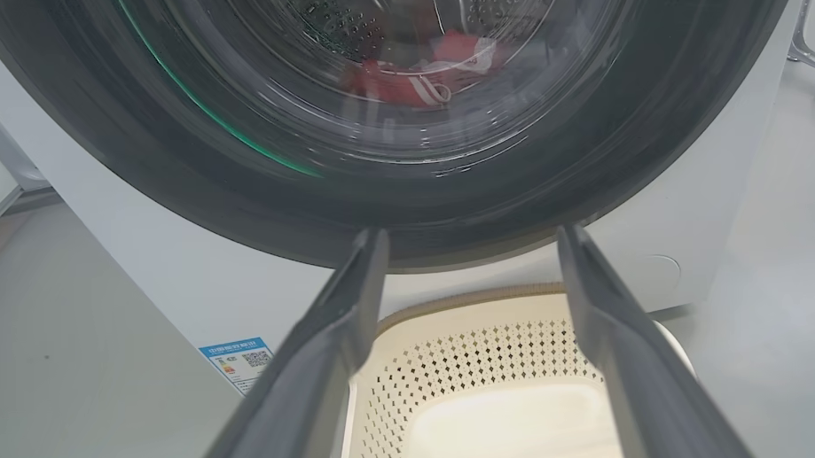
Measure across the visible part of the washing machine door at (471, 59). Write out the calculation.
Real span: about 43.7 cm
Endpoints: (3, 59), (756, 59)
Span in pixels = 756 - 3 = 753 px
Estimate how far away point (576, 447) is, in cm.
42.3
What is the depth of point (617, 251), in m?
0.464
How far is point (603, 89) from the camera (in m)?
0.326
